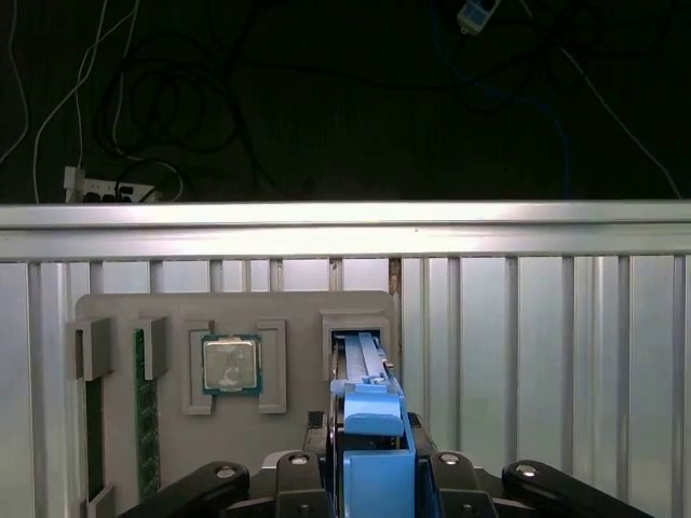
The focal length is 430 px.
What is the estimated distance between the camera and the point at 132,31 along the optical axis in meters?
1.089

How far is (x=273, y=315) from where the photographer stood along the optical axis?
273mm

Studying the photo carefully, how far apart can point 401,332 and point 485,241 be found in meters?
0.084

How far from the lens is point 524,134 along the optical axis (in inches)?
43.98

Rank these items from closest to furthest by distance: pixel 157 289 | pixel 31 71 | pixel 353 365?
pixel 353 365
pixel 157 289
pixel 31 71

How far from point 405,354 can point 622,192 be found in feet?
3.693

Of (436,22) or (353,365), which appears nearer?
(353,365)

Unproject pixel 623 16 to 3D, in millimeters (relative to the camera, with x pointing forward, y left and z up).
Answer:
(1108, -729, 651)

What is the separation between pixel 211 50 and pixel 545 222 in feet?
3.506

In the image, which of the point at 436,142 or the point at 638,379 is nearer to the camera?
the point at 638,379

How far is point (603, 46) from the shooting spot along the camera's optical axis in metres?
1.112

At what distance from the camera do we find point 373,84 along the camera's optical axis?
1098 millimetres

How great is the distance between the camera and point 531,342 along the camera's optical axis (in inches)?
11.45

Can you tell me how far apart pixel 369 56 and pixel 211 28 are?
1.355 ft

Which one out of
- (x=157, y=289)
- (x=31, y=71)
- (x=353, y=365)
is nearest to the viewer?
(x=353, y=365)

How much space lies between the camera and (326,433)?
133mm

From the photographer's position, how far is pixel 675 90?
3.693 feet

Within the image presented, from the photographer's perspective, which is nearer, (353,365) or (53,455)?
(353,365)

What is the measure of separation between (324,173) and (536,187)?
56.0cm

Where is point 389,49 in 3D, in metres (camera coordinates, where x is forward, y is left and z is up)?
(1.095, -0.112, 0.556)

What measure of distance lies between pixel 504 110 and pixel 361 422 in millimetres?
1159

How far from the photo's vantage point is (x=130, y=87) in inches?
43.03

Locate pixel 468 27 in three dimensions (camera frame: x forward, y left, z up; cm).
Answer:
(108.6, -31.4, 60.9)
